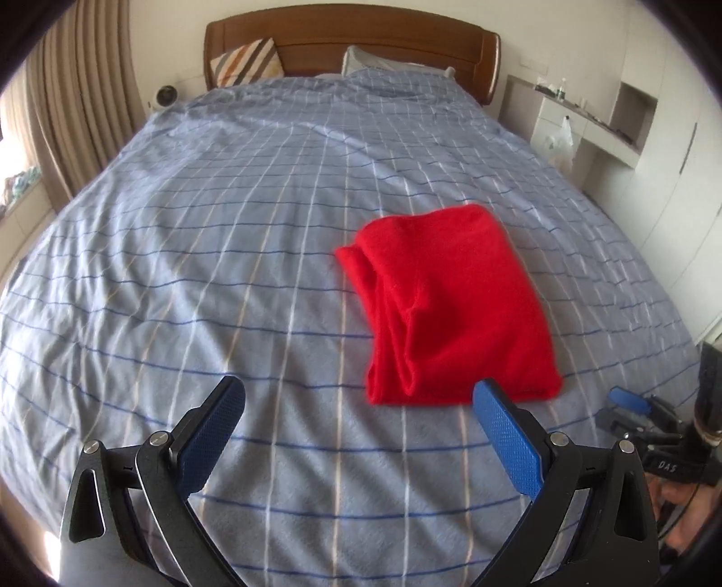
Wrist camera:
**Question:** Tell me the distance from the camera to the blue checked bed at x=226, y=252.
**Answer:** 29.6 centimetres

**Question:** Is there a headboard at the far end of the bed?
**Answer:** Yes, there is a brown headboard at the far end of the bed.

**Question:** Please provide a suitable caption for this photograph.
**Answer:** A folded red cloth rests on a bed with a blue checked cover as a gripper is held above it.

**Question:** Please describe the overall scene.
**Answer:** The photograph shows a bedroom in which a large bed with a blue-grey checked cover and a brown headboard fills most of the view. A folded red cloth lies on the bed, and black gripper jaws with blue pads appear in the foreground. Beige curtains hang on the left, while white cabinets stand on the right.

